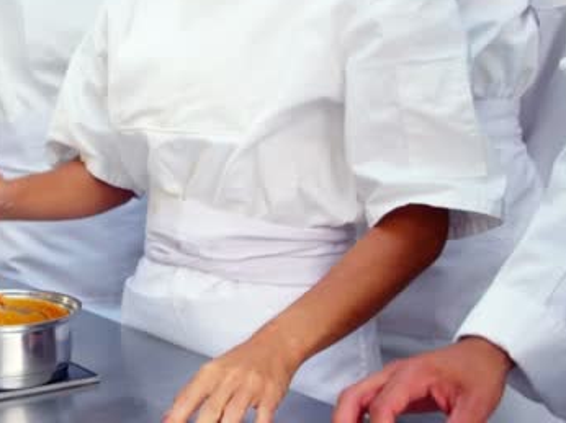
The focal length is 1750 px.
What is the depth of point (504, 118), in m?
2.280
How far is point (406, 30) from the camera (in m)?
1.914
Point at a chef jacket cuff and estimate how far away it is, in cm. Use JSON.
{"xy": [452, 201], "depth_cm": 189.3}
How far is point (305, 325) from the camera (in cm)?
183.2
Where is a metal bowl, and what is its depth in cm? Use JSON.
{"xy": [0, 347], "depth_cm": 180.3}
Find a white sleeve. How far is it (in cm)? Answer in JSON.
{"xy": [416, 102], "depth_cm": 191.2}
